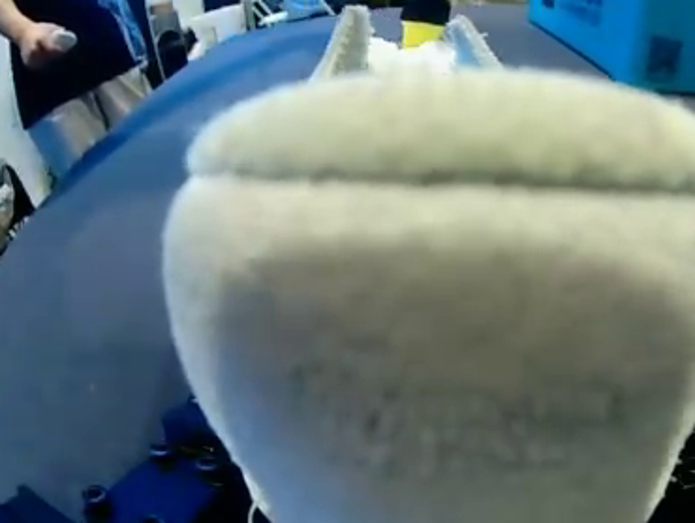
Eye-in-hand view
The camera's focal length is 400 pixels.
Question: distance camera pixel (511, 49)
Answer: 40.9 centimeters

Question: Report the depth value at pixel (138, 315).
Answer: 19.2 centimeters

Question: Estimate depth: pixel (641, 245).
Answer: 3.3 centimeters

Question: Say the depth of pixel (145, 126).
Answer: 42.6 centimeters

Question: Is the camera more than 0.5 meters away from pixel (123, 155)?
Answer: No

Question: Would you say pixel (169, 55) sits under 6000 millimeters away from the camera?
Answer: Yes

